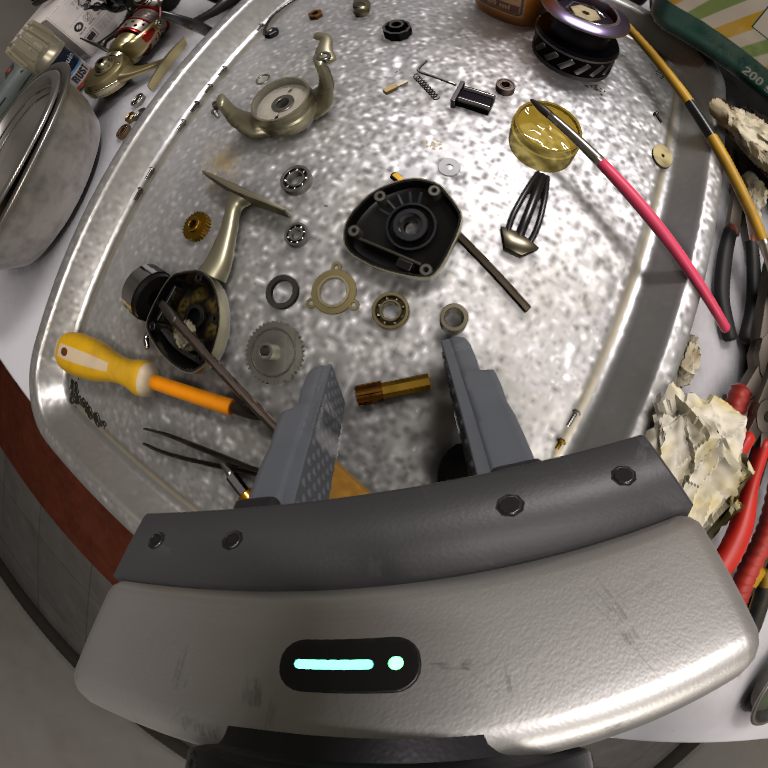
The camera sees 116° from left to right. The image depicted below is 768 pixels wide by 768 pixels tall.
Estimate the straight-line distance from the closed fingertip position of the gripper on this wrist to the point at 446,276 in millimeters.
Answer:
49

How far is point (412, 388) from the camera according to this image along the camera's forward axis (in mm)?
153

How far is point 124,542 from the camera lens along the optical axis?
1.037 metres

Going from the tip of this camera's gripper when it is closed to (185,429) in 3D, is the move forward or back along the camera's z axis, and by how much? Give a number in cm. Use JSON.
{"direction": "forward", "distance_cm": 2.3}

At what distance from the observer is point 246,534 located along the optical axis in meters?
0.064

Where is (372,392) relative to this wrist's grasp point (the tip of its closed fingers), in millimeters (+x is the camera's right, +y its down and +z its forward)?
(-7, 8, 1)

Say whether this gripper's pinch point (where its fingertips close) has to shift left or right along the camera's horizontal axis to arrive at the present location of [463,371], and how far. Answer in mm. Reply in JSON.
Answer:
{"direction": "right", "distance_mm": 23}

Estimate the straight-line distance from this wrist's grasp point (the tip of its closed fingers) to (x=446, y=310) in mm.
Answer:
33

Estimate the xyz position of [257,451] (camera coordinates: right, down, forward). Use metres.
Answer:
(-0.060, 0.032, 0.170)

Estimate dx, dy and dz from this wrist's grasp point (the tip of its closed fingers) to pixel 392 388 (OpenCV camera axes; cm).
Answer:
(0.1, 0.6, 0.1)

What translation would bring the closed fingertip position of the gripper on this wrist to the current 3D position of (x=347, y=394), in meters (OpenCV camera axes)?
(-0.019, 0.009, 0.011)

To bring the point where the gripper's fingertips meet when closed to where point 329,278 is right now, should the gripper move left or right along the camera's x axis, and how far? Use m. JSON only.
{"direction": "left", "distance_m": 0.027}

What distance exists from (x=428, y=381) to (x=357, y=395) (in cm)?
2.9

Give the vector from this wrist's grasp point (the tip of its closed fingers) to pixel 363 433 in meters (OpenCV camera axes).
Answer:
(-0.012, 0.026, 0.010)

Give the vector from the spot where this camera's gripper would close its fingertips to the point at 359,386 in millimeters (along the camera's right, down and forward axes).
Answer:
(-13, 6, 3)

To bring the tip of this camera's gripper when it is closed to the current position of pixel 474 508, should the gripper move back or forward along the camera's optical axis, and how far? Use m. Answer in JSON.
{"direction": "back", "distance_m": 0.094}

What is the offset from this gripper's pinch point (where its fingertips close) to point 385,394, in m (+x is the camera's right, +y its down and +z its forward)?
(-0.002, 0.009, 0.002)

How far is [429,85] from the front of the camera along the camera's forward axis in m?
0.159
